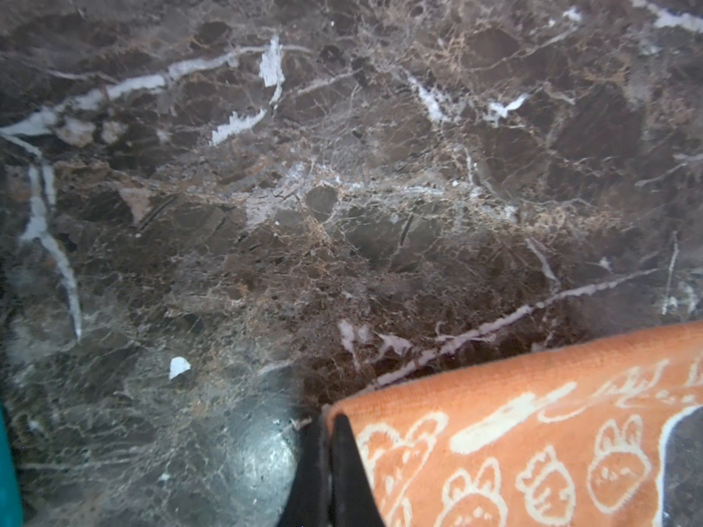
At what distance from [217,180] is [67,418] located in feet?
0.400

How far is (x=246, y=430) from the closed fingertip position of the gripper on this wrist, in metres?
0.076

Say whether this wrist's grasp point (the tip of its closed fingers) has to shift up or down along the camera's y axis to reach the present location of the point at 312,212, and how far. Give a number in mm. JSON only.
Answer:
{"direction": "up", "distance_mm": 75}

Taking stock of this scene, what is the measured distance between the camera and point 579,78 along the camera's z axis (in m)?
0.193

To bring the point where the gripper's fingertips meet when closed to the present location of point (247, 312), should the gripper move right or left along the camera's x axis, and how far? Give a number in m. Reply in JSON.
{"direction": "left", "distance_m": 0.044}

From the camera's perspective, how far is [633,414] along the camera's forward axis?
0.185 metres

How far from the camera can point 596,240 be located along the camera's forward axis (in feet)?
0.675

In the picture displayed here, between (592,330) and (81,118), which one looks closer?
(81,118)

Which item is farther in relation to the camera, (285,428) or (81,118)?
(285,428)

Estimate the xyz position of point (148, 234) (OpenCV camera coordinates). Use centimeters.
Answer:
(-9.4, -1.2, 12.9)

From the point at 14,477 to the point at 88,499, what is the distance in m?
0.031

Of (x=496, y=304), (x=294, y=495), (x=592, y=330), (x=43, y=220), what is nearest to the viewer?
(x=294, y=495)

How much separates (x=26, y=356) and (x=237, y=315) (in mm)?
90

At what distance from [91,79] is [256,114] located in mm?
69

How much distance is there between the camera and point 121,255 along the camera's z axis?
12.6cm

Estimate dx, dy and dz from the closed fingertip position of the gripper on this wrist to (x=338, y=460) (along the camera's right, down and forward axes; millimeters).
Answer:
(5, -5, -21)

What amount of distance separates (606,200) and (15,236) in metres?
0.322

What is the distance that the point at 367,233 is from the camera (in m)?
0.160

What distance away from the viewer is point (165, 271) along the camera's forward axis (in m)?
0.132

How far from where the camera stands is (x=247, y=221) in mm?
141

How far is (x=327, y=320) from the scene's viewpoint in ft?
0.513

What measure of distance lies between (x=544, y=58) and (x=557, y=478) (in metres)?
0.233

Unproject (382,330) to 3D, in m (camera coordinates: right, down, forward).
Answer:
(0.016, 0.034, 0.166)

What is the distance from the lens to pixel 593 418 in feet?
0.577

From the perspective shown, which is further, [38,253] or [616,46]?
[616,46]

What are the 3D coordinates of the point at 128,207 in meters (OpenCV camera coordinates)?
(-0.101, -0.023, 0.126)

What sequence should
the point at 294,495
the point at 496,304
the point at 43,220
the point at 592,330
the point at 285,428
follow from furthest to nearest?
the point at 592,330 > the point at 496,304 > the point at 285,428 > the point at 43,220 > the point at 294,495
